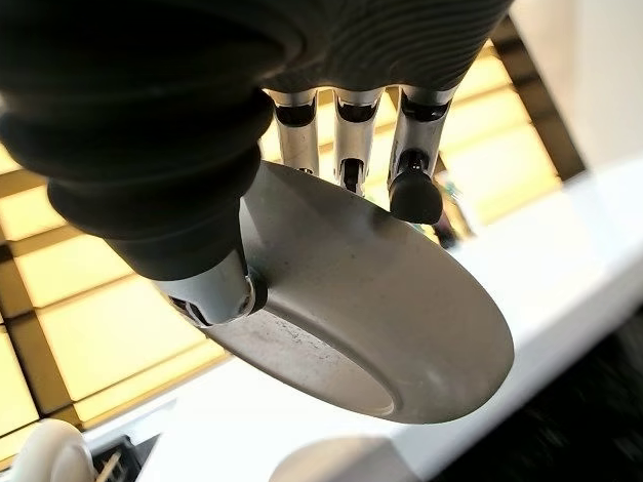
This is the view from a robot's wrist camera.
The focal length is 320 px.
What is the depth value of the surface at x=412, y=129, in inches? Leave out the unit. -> 5.4
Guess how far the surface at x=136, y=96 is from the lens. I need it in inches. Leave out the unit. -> 2.0
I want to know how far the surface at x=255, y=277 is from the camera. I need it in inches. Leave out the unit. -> 4.4
